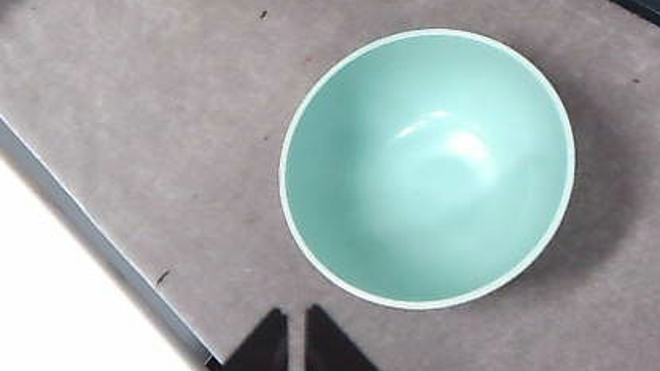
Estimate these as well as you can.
Query: Measured side to side, is the empty teal bowl larger than 0.05 metres? Answer yes or no.
Result: yes
Query: Tell me the distance between the camera and the empty teal bowl. Reply in plain English.
Result: Depth: 0.346 metres.
